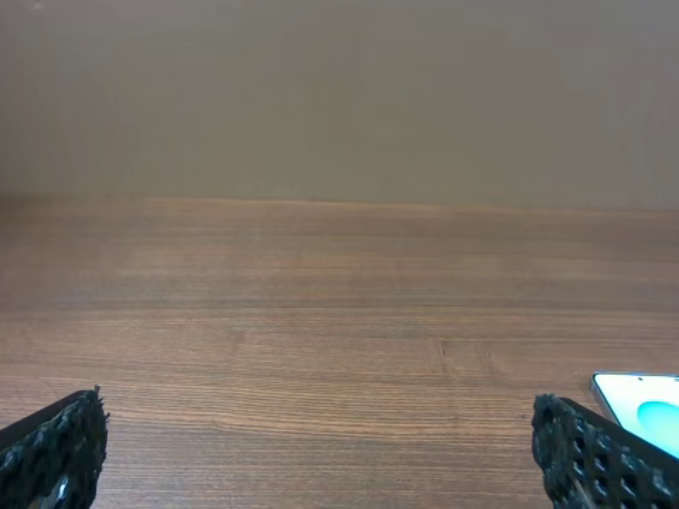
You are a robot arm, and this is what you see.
the phone lateral offset from jaws ... right: 0.227 m
the phone depth along approach from the jaw tips ... 0.166 m
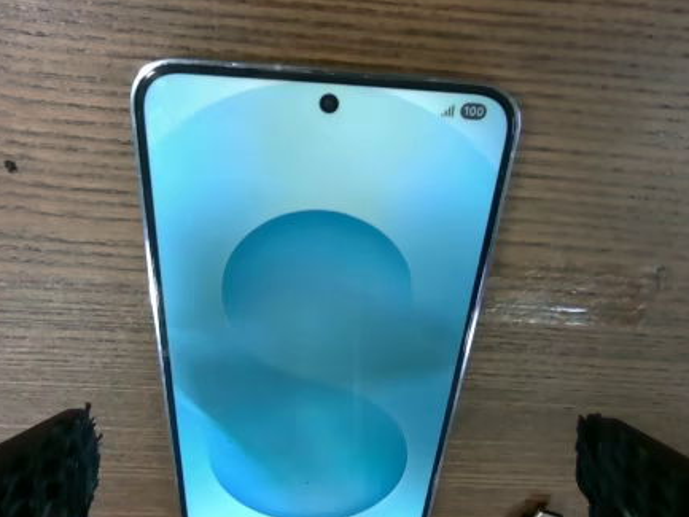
the phone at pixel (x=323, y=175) lateral offset from jaws ... left: 0.004 m
the phone depth along approach from the jaw tips ... 0.025 m
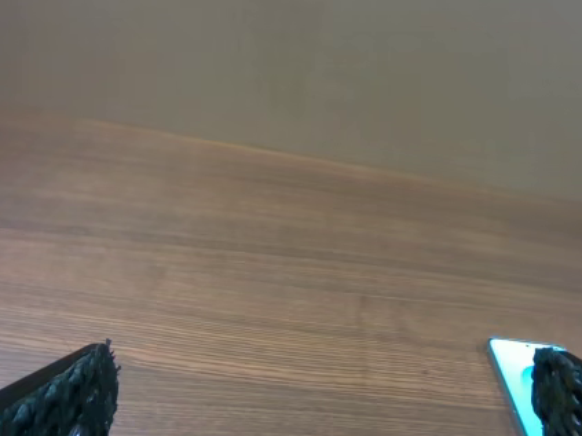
the phone lateral offset from jaws ... right: 0.145 m
the phone depth along approach from the jaw tips ... 0.204 m
